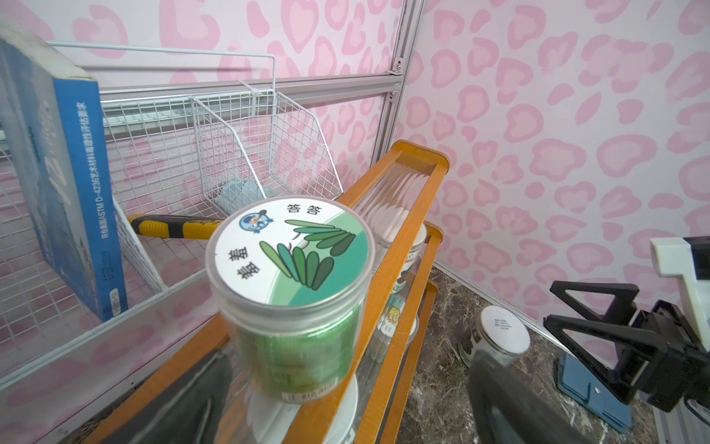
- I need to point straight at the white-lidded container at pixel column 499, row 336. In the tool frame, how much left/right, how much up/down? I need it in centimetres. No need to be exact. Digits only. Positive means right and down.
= [26, 27]
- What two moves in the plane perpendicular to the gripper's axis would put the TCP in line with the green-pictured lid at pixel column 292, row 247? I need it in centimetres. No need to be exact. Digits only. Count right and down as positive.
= [-3, -2]
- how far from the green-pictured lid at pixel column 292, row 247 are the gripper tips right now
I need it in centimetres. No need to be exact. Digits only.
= 5
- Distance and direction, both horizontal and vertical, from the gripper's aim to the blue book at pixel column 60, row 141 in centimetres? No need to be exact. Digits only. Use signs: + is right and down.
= [-16, -6]
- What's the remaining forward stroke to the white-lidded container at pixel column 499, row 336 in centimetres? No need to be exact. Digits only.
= 23
